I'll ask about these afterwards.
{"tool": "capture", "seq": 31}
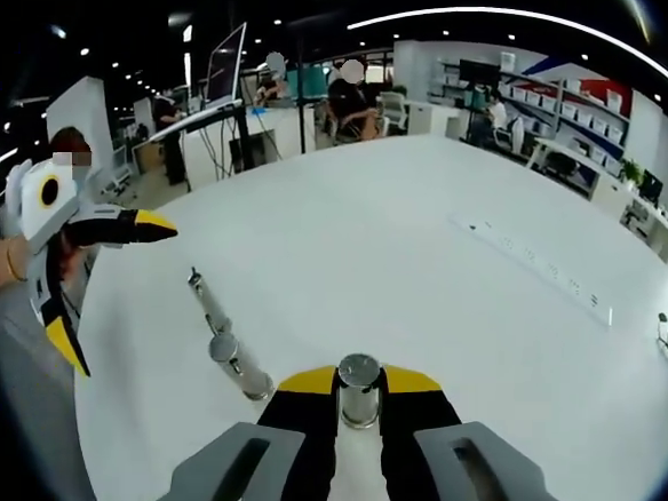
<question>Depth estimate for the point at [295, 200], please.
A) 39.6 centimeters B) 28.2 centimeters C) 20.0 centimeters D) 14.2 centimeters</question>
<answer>A)</answer>
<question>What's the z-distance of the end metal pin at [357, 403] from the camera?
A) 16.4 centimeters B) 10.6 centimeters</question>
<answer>B)</answer>
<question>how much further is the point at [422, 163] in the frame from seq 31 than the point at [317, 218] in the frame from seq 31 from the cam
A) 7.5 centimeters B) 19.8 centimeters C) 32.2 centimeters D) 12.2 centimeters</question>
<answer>B)</answer>
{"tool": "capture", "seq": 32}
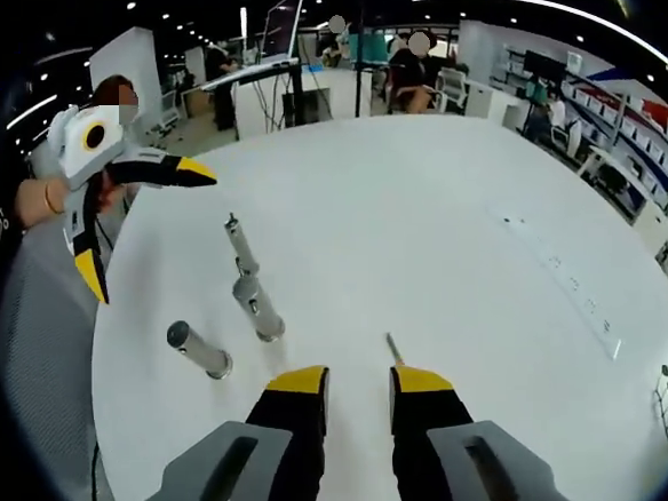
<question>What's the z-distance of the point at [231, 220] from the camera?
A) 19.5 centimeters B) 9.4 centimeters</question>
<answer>A)</answer>
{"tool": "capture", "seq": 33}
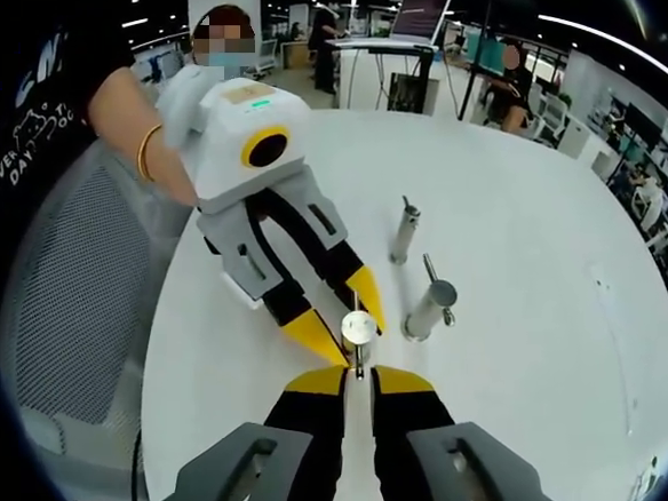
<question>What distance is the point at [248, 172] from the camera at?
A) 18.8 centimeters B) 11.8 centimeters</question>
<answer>B)</answer>
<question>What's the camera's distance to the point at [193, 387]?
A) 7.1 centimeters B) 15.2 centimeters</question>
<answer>B)</answer>
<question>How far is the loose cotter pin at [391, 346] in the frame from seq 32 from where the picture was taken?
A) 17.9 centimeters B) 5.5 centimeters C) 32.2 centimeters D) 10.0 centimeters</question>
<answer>A)</answer>
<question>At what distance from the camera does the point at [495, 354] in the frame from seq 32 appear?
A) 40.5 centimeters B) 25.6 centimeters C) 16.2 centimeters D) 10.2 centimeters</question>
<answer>C)</answer>
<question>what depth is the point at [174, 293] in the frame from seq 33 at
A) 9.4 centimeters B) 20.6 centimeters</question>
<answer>B)</answer>
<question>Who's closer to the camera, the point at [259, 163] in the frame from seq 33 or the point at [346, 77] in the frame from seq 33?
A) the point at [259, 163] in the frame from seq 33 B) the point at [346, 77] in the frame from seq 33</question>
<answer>A)</answer>
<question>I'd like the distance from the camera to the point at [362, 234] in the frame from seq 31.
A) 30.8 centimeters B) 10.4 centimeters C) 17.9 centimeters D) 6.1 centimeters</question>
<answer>A)</answer>
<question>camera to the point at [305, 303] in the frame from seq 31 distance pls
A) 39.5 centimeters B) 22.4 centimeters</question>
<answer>B)</answer>
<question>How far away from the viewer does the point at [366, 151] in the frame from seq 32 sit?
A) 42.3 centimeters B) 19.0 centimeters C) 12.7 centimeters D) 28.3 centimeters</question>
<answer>A)</answer>
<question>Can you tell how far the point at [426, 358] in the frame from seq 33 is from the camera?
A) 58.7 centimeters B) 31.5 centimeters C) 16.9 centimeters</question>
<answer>C)</answer>
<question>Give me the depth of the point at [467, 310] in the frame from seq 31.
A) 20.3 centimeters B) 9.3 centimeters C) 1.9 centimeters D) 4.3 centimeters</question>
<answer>A)</answer>
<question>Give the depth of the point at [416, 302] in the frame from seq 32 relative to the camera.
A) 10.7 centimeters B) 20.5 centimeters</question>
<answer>B)</answer>
